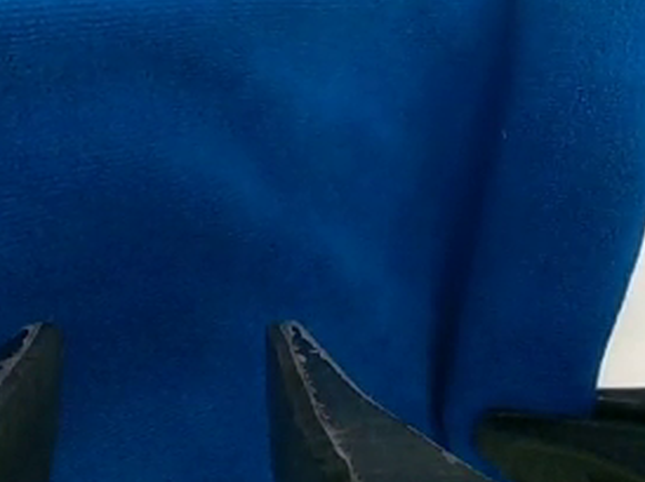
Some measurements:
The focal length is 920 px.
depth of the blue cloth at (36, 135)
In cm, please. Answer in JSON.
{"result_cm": 16.8}
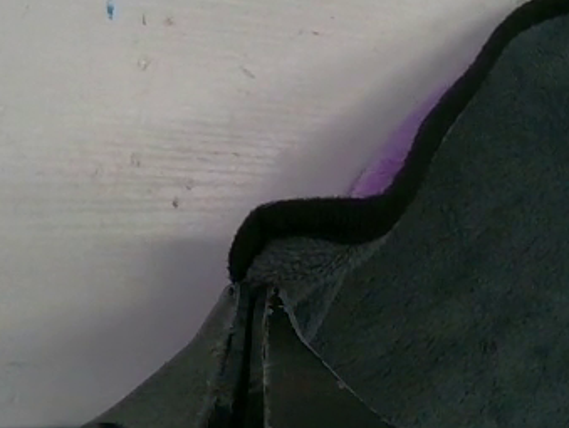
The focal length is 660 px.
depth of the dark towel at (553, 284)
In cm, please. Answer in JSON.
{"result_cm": 25.3}
